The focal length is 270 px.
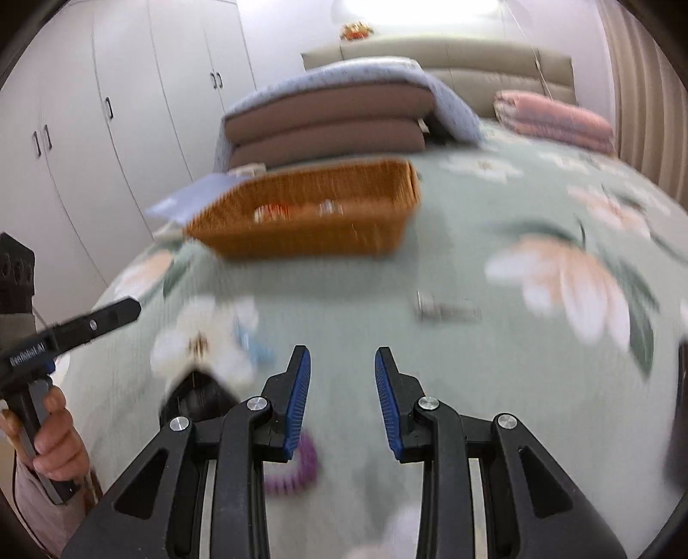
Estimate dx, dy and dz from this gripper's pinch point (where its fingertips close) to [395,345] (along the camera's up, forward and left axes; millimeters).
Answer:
(-7, 59, -38)

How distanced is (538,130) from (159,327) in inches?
56.55

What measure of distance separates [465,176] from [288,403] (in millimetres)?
506

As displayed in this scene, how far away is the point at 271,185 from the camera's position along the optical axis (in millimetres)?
404

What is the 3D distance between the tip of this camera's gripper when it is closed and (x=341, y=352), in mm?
65

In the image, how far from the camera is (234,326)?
0.774ft

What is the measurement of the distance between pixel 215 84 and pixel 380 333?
1.96m

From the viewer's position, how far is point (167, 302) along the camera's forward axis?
290 mm

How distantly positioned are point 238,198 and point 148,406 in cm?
33.6

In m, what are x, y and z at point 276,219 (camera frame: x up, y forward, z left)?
(0.066, 0.248, 0.065)

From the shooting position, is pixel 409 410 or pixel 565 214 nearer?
pixel 409 410

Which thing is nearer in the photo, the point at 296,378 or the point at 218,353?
the point at 296,378

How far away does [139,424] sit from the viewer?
159 mm

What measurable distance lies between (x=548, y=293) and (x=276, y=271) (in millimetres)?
284

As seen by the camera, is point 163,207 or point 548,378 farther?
point 163,207

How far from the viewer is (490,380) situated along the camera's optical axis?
149 mm

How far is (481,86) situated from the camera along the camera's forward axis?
1.09 metres

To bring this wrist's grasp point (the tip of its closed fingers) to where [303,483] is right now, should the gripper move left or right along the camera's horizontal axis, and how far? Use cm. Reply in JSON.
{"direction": "left", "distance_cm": 2.4}

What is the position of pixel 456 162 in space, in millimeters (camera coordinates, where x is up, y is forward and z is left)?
(284, 517, -259)

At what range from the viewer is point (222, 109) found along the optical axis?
1373 mm

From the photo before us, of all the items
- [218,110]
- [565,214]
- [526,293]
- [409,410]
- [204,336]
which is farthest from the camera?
[218,110]

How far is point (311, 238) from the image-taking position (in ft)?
0.88

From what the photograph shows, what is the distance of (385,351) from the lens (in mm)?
116

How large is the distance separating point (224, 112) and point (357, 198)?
5.570 feet

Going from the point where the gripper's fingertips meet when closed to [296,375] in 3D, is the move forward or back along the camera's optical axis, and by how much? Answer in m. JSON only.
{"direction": "back", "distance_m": 0.036}

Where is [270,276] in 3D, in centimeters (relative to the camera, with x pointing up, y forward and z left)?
(1.2, 28.6, 8.1)

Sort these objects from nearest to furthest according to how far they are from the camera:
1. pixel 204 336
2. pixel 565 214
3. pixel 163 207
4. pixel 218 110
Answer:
pixel 204 336, pixel 565 214, pixel 163 207, pixel 218 110
